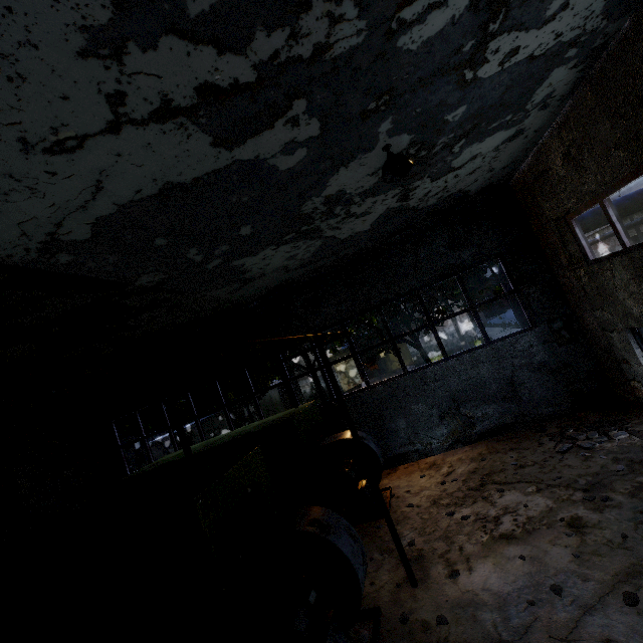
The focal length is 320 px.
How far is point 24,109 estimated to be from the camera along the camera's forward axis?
2646 mm

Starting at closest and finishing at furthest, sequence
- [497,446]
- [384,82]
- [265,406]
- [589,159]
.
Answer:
1. [384,82]
2. [589,159]
3. [497,446]
4. [265,406]

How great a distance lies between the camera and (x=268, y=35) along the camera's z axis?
2.84 meters

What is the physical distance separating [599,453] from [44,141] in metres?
10.5

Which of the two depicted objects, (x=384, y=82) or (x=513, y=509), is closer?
(x=384, y=82)

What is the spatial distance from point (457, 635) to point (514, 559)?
157 cm

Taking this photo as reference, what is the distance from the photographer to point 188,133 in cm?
350

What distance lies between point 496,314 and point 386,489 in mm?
52496

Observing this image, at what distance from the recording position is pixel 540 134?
7.12 meters

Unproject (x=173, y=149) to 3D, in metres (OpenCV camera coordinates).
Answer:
(-1.67, -1.94, 3.63)

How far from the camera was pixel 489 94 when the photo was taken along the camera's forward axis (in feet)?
16.3

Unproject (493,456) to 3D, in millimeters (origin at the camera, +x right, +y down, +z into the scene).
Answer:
(4602, 3609, 8586)

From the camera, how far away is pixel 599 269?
736cm

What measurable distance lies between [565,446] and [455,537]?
143 inches

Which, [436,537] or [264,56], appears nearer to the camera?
[264,56]

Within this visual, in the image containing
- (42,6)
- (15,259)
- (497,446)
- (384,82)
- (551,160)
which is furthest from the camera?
(497,446)

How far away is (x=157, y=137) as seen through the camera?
3.39 m

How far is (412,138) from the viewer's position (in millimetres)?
5297

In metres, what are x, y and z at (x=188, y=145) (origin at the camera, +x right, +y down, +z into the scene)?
(-1.51, -2.01, 3.66)

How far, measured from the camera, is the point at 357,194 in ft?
21.3

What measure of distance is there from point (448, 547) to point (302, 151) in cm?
726

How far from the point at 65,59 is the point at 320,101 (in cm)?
244

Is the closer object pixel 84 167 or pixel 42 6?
pixel 42 6
